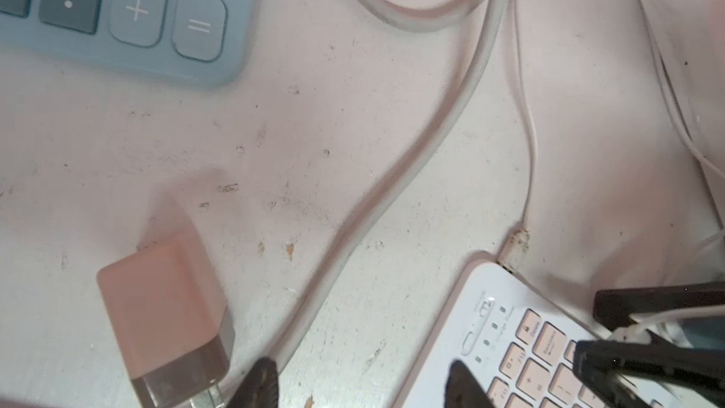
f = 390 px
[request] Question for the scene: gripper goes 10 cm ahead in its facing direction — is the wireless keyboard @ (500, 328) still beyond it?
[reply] no
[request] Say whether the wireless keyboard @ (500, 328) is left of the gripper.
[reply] no
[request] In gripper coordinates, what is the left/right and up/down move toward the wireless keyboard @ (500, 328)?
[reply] right by 6.9 cm, then down by 6.3 cm
